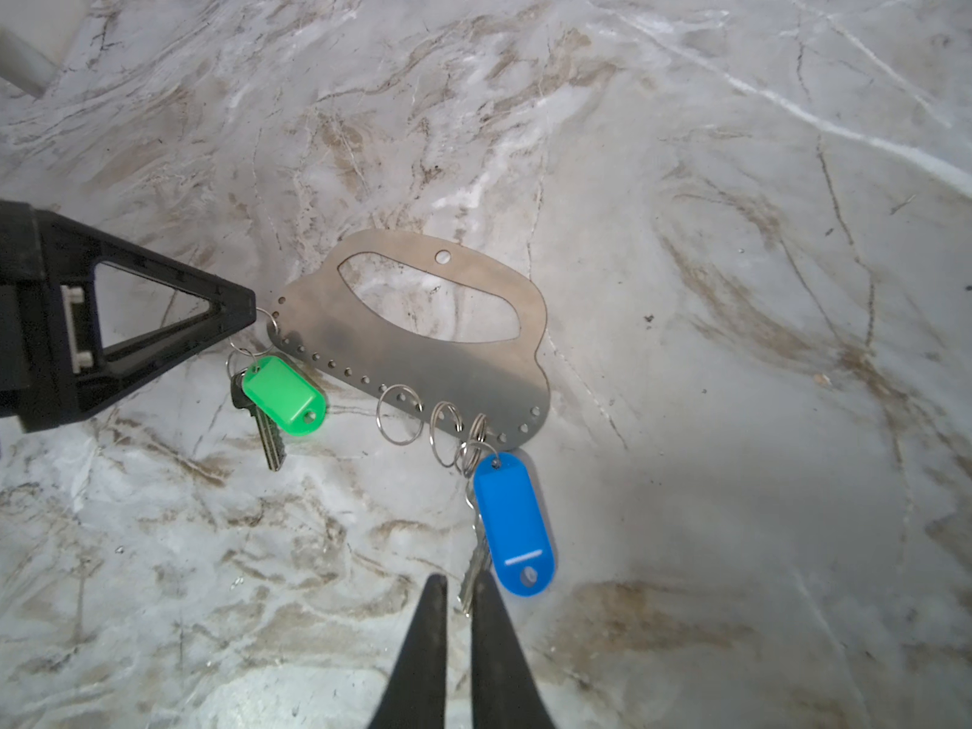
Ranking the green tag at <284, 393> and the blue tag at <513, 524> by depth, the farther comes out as the green tag.
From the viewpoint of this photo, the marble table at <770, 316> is 7 inches away.
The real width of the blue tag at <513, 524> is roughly 1 inch.
